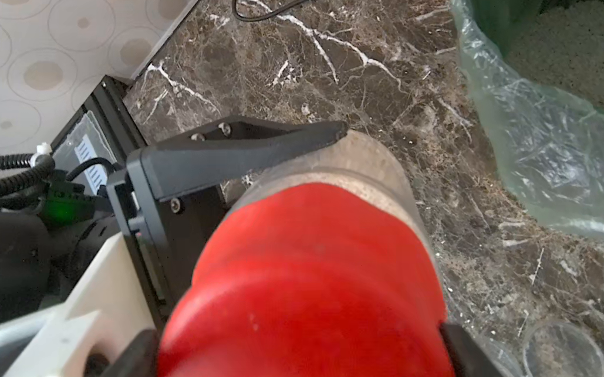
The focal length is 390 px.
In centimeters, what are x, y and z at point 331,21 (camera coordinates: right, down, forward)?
(4.3, -22.2, 53.3)

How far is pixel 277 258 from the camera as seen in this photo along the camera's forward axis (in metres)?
0.078

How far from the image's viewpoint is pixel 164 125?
646mm

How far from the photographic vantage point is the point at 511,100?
0.660 ft

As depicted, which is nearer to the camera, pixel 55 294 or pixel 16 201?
pixel 55 294

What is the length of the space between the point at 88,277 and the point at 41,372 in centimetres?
4.7

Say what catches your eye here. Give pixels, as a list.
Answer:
- jar wall [353, 166]

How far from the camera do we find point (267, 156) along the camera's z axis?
158 mm

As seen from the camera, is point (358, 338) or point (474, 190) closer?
point (358, 338)

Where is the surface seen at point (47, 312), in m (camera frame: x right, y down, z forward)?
(-0.084, 0.037, 0.137)

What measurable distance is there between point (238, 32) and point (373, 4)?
22.0 cm

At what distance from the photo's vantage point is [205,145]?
6.29 inches

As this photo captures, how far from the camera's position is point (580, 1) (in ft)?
1.237

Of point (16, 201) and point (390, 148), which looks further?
point (390, 148)

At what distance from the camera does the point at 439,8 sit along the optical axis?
0.468 m

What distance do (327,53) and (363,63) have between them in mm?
56

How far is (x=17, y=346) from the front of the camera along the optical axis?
12.9 cm

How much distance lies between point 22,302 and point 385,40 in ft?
1.476
